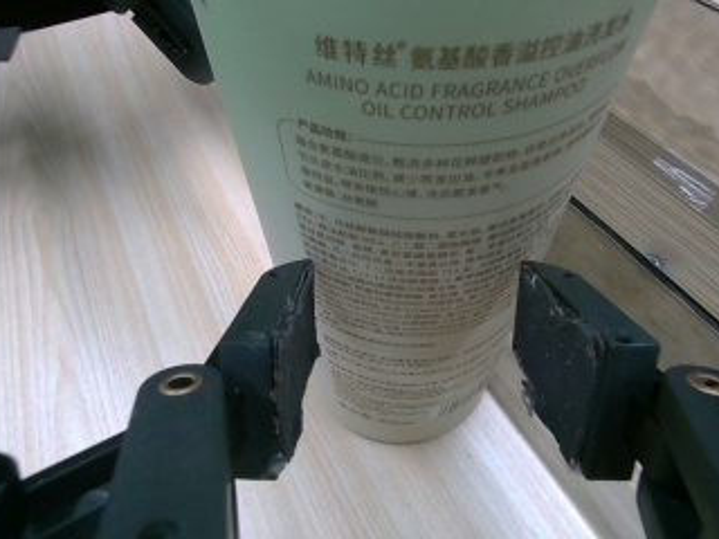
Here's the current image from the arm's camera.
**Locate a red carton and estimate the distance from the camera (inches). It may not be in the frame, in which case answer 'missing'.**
missing

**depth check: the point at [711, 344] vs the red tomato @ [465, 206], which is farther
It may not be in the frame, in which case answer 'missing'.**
missing

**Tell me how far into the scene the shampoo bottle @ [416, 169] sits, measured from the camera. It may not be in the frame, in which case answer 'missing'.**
Approx. 3.5 in.

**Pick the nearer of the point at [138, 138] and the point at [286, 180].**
The point at [286, 180].

